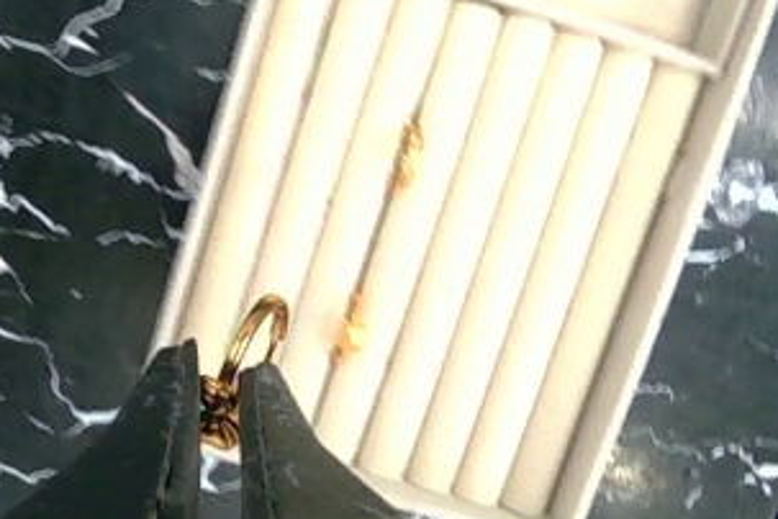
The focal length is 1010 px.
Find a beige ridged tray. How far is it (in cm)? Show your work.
Location: (458, 165)
Edges: (250, 9), (720, 156)
Span in pixels = sqrt((720 - 250)^2 + (156 - 9)^2) = 492 px
True span ≈ 13.5 cm
Distance = focal length * true span / span in pixels = 1010 * 13.5 / 492 = 27.7 cm
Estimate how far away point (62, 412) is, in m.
0.314
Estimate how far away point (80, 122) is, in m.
0.299
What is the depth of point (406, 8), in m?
0.280
